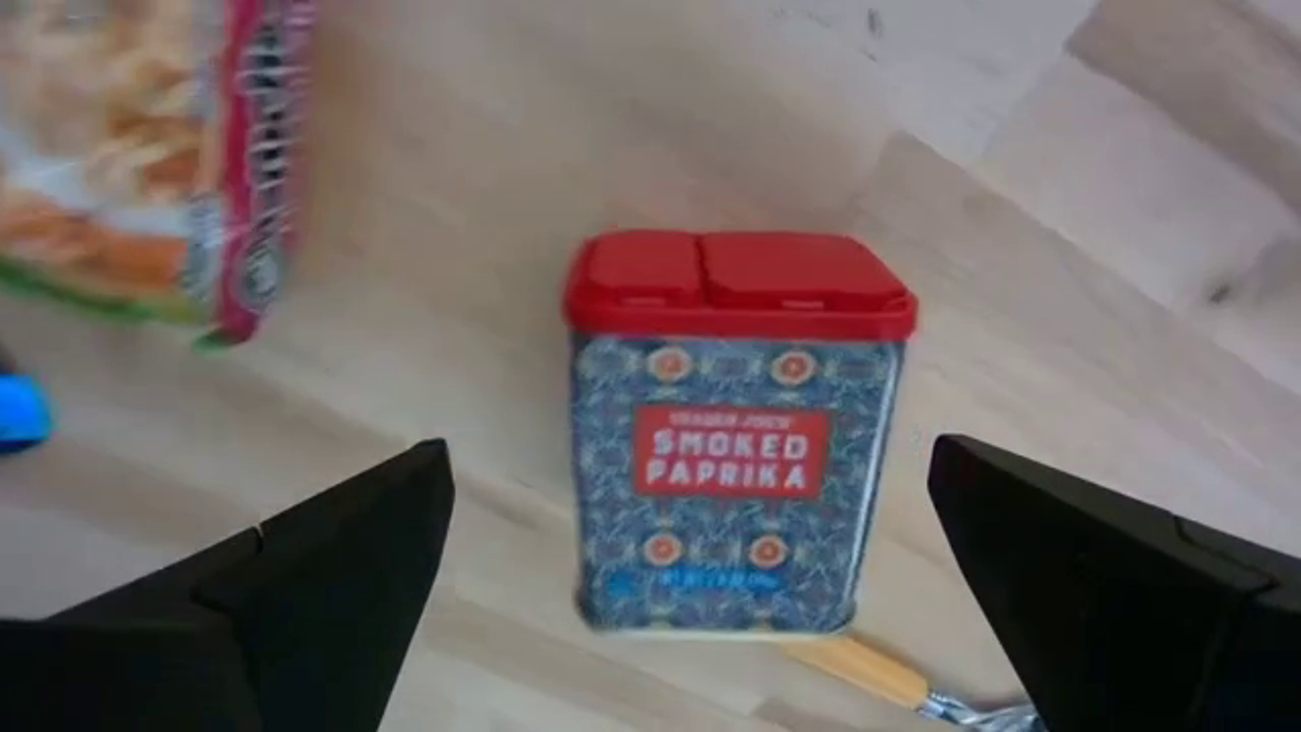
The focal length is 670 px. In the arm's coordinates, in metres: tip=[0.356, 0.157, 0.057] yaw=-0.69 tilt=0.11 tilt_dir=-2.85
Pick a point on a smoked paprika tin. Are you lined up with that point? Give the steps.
Smoked paprika tin: pixel (736, 425)
Where the gripper would land: (709, 417)
Gap right in the image ≈ 0.005 m
Gap up in the image ≈ -0.001 m
Image right, in the arm's axes = (cos(yaw), sin(yaw)) = (cos(-0.69), sin(-0.69)) = (0.771, -0.637)
Image up, in the arm's axes = (-sin(yaw), cos(yaw)) = (0.637, 0.771)
Move = gap right × image right + gap up × image up = 0.005 × (0.771, -0.637) + (-0.001) × (0.637, 0.771) = (0.003, -0.004) m
New position = tip + move = (0.356, 0.157) + (0.003, -0.004) = (0.359, 0.153) m
Length of the move = √(0.003² + (-0.004)²) = 0.005 m
Lined up (within 0.02 m)? 0.005 < 0.02, so yes
